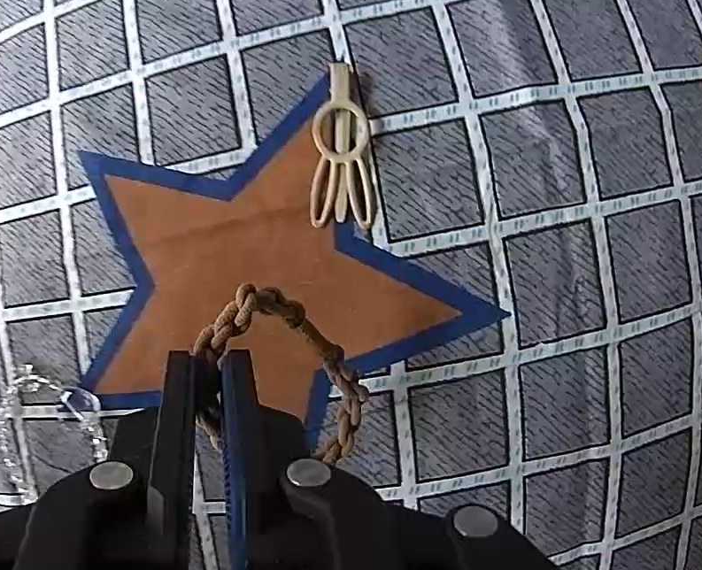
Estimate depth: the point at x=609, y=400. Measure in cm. about 19 centimetres
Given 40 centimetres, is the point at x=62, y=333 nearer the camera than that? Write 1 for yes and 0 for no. 1
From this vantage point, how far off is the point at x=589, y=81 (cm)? about 18 centimetres
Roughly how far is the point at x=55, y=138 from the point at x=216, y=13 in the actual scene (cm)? about 9 centimetres
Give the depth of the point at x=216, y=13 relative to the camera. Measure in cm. about 19 centimetres
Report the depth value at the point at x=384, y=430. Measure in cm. about 19 centimetres
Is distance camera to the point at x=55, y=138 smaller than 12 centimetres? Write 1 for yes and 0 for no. 0
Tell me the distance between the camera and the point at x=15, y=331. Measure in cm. about 20 centimetres
